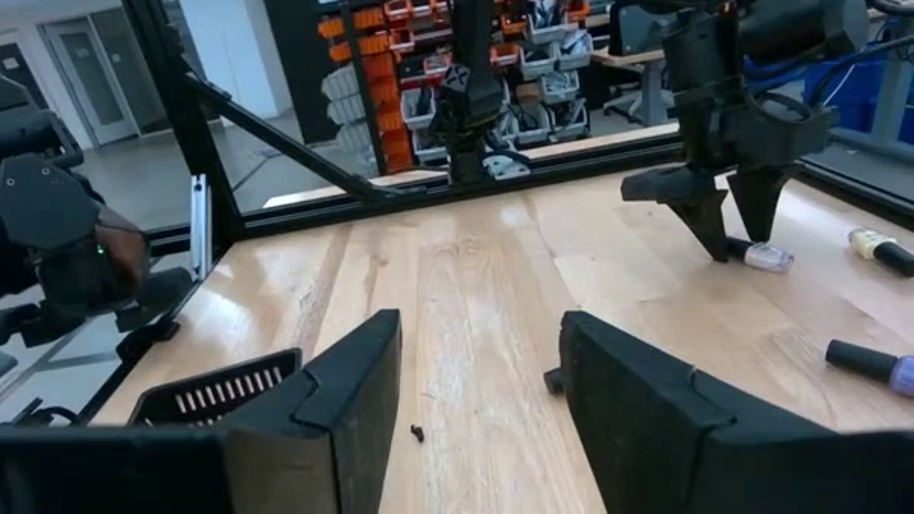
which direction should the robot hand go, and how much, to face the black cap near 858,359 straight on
248 millimetres right and 114 millimetres down
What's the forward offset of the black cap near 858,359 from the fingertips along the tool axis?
156 millimetres
